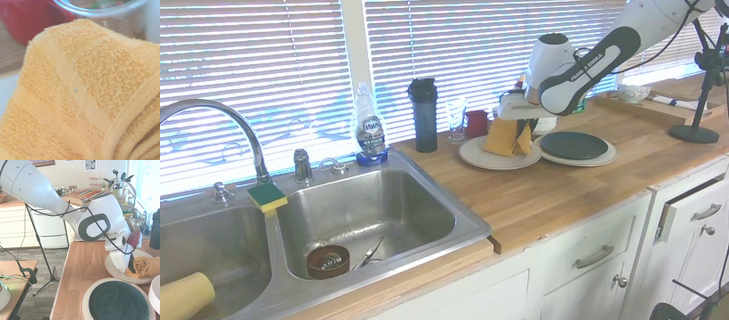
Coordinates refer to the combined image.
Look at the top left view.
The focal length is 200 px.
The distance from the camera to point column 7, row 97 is 22.1 centimeters.
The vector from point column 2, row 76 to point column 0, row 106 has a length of 3.6 centimeters.
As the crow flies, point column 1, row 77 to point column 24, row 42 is 5.2 centimeters.
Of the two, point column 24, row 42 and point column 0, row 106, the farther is point column 24, row 42.
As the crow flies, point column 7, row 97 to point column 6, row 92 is 0.6 centimeters.
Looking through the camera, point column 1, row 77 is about 23.4 centimeters away.
